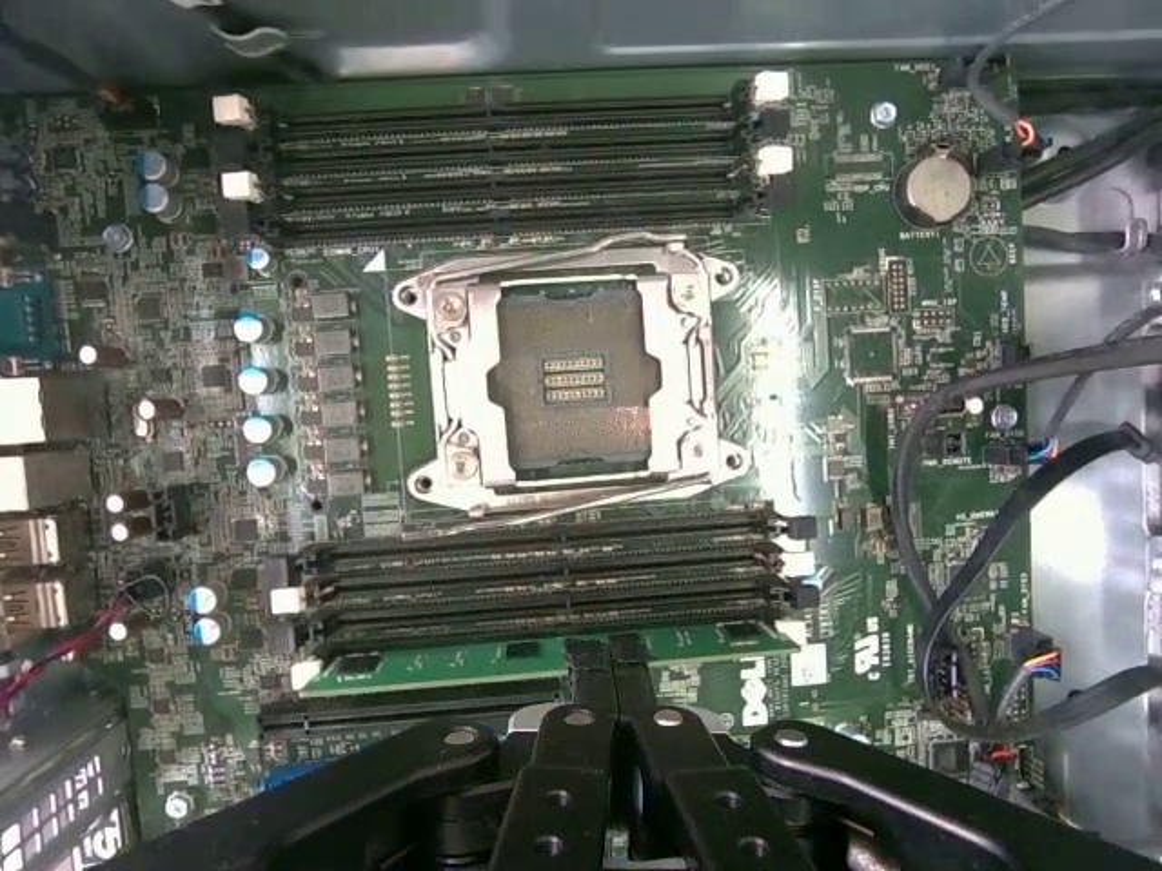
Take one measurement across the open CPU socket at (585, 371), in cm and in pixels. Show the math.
Actual span: about 8.5 cm
Opposite edges: (430, 384), (712, 362)
Apparent span = sqrt((712 - 430)^2 + (384 - 362)^2) = 283 px
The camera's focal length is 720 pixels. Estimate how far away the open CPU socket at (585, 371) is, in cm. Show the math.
Depth = focal length * actual span / apparent span = 720 * 8.5 / 283 = 21.6 cm
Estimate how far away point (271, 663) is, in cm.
21.9
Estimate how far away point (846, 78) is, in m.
0.218
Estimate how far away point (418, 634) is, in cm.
22.1
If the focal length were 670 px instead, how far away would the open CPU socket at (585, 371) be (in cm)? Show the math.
Depth = focal length * actual span / apparent span = 670 * 8.5 / 283 = 20.1 cm
